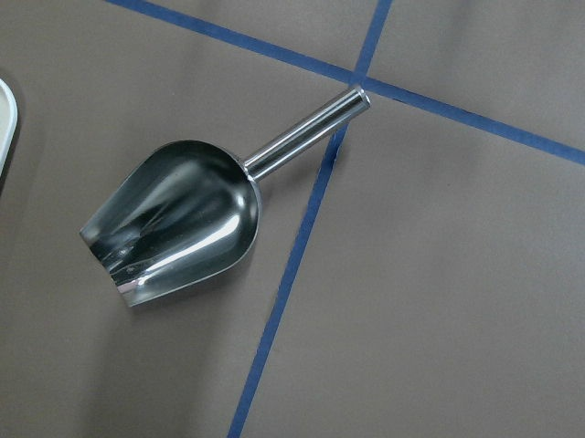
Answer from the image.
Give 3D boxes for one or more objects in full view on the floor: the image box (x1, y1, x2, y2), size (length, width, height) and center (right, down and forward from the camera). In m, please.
- metal scoop: [80, 86, 369, 306]; [0.223, 0.094, 0.054]; [-0.048, -0.021, 0.307] m

